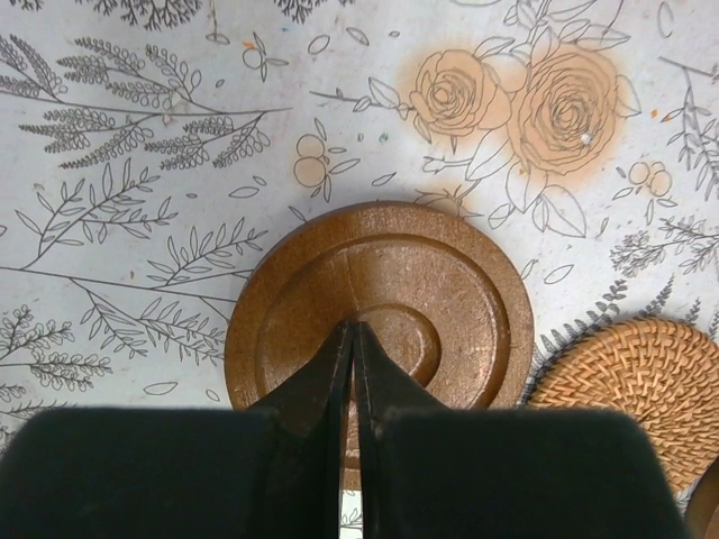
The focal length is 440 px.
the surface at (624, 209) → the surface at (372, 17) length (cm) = 11
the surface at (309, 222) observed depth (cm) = 14
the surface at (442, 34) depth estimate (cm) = 13
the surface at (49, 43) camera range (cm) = 12
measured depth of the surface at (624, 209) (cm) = 16
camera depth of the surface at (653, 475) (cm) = 3
